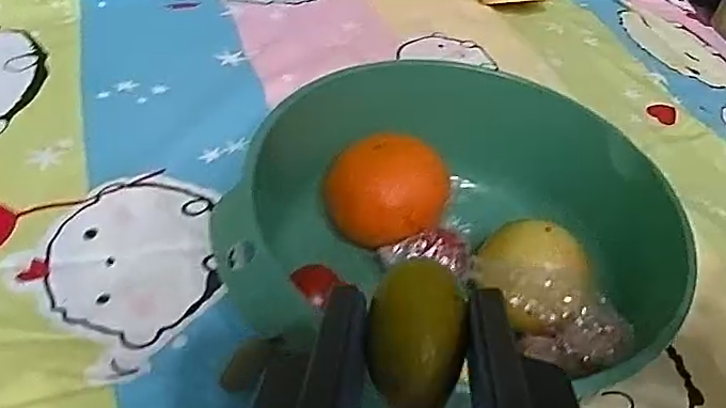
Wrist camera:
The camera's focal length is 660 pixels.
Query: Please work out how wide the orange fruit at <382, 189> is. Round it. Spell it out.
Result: Six centimetres.
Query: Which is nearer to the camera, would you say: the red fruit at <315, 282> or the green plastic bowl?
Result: The red fruit.
